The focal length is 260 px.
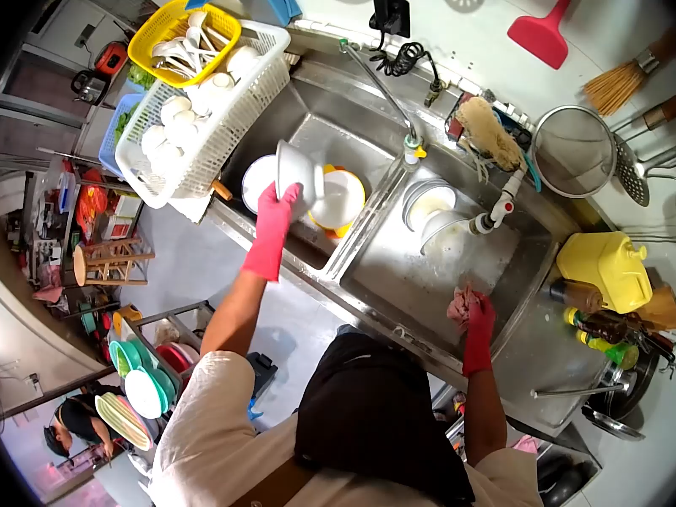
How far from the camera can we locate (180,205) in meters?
0.746

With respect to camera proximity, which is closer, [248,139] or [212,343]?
[212,343]

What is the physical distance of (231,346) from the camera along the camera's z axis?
39.7cm

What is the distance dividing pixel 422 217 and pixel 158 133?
0.938m

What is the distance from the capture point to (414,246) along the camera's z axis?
845 mm

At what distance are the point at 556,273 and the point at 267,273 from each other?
75.8cm

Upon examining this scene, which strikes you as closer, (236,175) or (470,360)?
(470,360)

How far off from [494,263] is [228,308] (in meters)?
0.840

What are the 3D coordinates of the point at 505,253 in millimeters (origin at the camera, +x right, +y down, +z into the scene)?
(601, 0, 794)

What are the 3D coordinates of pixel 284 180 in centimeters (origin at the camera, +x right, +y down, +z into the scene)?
(-10.3, -14.0, 47.7)

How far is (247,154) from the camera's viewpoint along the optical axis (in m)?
0.821

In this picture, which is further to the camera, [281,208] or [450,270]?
[450,270]

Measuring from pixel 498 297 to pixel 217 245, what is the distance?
1596mm

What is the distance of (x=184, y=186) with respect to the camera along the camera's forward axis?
1.904ft

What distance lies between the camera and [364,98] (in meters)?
0.643

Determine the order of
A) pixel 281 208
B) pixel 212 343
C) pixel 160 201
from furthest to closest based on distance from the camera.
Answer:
pixel 160 201, pixel 281 208, pixel 212 343

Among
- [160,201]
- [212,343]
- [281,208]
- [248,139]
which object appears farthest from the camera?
[248,139]

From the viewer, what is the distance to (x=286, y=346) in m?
1.538

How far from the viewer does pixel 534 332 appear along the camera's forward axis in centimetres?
55.9

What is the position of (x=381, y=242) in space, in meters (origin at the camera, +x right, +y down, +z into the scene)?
(0.145, -0.037, 0.856)

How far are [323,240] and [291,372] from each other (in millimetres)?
1037

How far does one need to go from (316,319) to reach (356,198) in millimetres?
838

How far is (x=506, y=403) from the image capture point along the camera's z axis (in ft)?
1.840
